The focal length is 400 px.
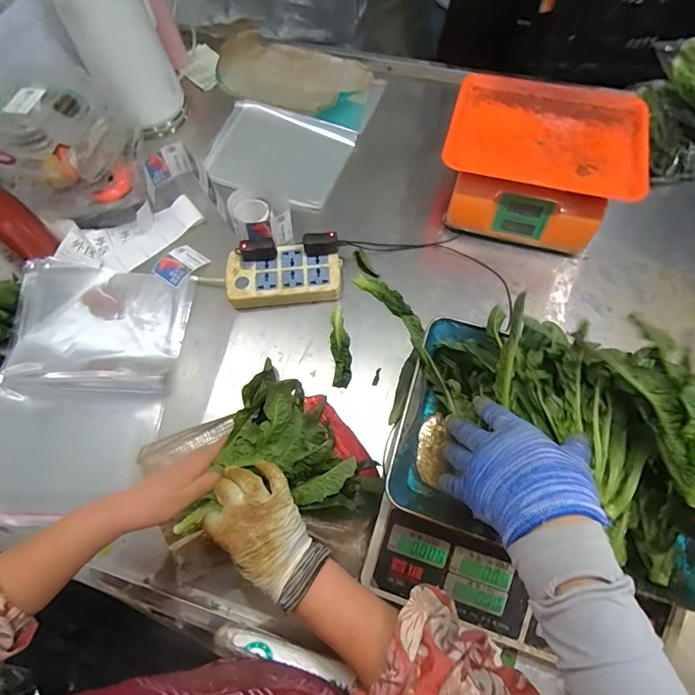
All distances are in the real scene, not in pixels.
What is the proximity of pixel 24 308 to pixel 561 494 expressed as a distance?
2.444 ft

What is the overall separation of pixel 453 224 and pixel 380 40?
115.8cm

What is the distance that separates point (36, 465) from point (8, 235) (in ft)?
1.140

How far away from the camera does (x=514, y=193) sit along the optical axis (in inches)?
24.57

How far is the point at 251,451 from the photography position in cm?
44.5

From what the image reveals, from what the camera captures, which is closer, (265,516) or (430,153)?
(265,516)

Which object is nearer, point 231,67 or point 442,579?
point 442,579

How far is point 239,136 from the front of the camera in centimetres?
76.7

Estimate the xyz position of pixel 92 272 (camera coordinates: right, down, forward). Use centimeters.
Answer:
(-41.1, -12.1, 64.2)

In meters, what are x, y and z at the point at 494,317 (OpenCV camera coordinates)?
(0.170, -0.035, 0.460)

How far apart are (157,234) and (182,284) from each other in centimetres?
13.1

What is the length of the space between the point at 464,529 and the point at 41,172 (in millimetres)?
759

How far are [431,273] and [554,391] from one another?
0.337m

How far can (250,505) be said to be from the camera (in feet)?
1.242

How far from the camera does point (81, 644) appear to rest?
548 millimetres

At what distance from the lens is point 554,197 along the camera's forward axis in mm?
611

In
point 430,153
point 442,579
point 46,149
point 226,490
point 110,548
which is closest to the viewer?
point 226,490

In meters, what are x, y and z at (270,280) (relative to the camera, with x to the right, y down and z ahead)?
(-0.121, -0.106, 0.630)

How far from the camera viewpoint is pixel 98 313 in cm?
63.9

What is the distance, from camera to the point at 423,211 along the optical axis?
73.0cm

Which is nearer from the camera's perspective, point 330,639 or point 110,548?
point 330,639

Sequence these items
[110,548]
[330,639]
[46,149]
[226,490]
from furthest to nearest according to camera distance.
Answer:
1. [46,149]
2. [110,548]
3. [226,490]
4. [330,639]

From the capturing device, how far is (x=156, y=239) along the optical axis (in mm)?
701
